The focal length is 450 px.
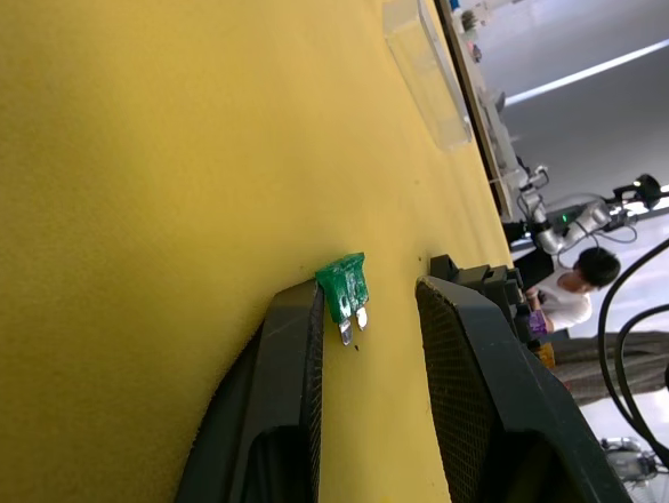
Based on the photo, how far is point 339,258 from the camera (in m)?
0.117

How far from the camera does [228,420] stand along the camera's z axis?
0.059m

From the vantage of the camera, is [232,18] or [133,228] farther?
[232,18]

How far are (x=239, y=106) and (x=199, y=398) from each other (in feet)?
0.206

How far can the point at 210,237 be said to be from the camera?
0.080 m

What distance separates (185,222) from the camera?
7.6cm

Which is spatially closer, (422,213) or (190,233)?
(190,233)

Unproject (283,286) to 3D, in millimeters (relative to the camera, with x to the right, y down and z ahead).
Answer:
(-11, 7, 95)

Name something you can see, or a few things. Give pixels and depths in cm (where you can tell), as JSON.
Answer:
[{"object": "green fuse", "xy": [343, 288], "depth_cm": 9.9}, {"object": "clear cover", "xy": [427, 68]}]

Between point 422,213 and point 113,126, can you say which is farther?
point 422,213

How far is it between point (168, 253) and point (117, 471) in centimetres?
3.2

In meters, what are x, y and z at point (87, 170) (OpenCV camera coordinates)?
(-0.035, -0.011, 0.063)

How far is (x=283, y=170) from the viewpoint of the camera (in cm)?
10.9

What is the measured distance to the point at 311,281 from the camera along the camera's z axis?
9.8cm

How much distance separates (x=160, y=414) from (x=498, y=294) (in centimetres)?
13.6

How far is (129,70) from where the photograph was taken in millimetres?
76

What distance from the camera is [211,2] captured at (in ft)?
0.334

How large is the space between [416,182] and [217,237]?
160 millimetres
